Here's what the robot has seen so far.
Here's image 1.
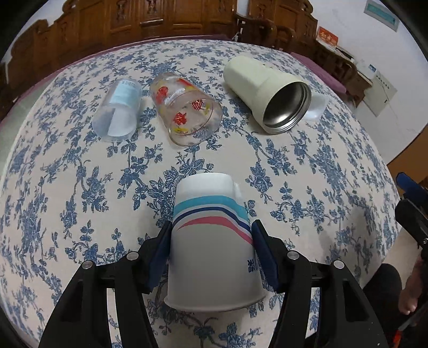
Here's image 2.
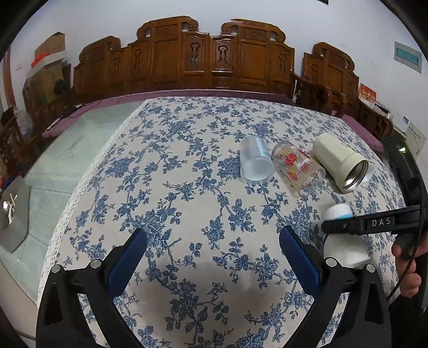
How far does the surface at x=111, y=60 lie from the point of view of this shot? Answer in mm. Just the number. 956
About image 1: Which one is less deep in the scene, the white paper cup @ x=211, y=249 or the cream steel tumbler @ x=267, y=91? white paper cup
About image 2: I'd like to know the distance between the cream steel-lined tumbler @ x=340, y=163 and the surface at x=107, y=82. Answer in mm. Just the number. 1711
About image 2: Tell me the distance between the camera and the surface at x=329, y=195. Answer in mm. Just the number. 275
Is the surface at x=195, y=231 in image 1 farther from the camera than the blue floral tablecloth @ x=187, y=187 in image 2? No
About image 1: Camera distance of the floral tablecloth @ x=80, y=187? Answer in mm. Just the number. 149
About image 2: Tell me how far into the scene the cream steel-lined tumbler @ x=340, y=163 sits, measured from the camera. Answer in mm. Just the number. 256
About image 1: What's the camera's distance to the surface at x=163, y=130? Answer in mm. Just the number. 203
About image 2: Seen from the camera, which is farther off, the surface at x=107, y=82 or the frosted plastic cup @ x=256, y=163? surface at x=107, y=82
